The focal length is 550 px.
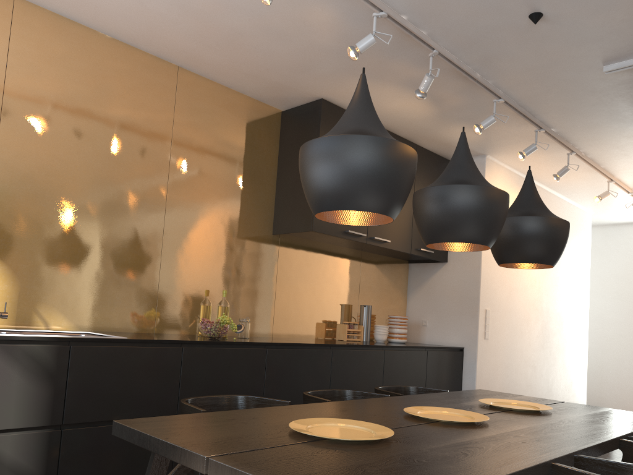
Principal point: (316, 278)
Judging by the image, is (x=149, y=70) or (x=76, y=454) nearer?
(x=76, y=454)

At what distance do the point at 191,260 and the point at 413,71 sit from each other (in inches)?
80.4

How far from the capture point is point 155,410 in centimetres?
298

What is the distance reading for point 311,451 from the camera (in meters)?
1.56

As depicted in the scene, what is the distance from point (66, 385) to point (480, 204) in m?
2.09

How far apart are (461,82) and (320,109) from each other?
1.07 metres

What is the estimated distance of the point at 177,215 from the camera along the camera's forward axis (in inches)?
153

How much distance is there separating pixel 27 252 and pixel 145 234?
2.49 ft

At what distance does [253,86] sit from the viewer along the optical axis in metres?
4.15

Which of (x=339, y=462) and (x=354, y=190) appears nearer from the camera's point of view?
(x=339, y=462)

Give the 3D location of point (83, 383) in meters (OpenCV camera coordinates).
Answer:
(-1.15, 0.52, 2.71)

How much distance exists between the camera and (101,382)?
2770 millimetres

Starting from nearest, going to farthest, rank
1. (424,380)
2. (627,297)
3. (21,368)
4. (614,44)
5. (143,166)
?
(21,368)
(614,44)
(143,166)
(424,380)
(627,297)

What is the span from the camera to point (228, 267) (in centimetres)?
420

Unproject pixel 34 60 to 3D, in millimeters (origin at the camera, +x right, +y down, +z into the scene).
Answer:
(-1657, -1278, 3210)

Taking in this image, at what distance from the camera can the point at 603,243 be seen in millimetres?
8307

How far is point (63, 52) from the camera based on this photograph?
10.9 ft

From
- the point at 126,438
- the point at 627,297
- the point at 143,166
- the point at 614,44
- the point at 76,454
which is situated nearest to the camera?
the point at 126,438

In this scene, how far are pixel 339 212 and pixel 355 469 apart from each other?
3.22 ft

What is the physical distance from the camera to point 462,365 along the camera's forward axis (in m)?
5.32

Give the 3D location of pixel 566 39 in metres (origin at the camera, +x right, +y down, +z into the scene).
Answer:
(1.46, -1.40, 3.20)

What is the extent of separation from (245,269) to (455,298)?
2285mm
